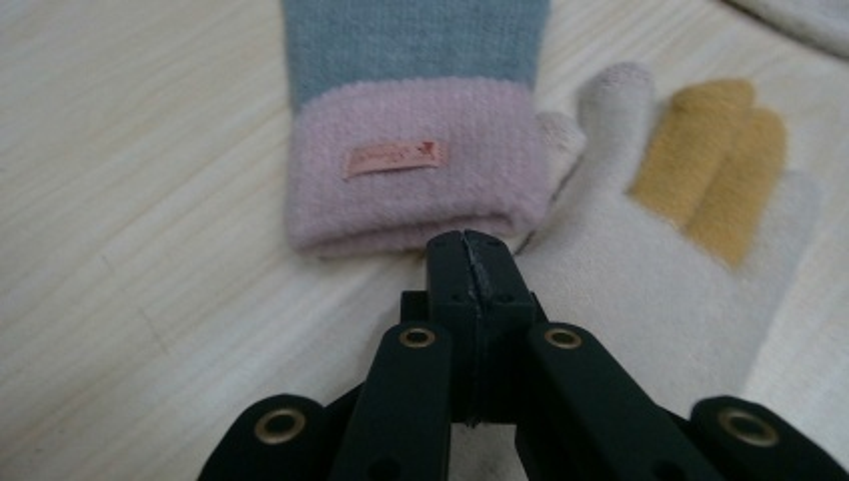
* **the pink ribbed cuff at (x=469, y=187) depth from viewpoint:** 5 inches
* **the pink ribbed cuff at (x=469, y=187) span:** 3 inches
